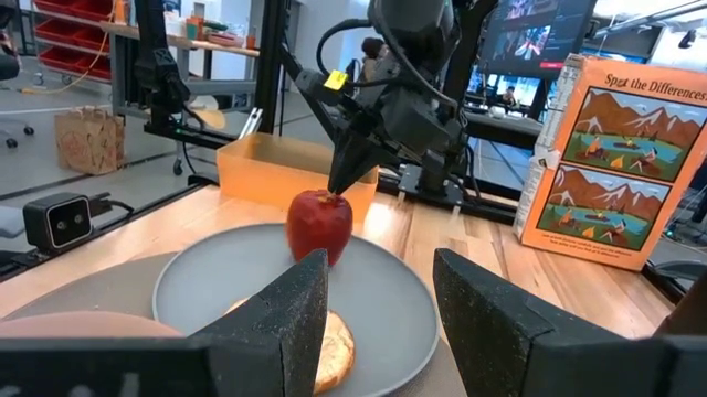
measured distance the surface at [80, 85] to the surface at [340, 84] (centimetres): 439.3
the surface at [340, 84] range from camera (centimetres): 33.2
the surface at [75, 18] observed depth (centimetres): 295.5
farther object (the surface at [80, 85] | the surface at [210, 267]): surface at [80, 85]
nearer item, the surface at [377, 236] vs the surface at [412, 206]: surface at [377, 236]
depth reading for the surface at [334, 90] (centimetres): 32.8
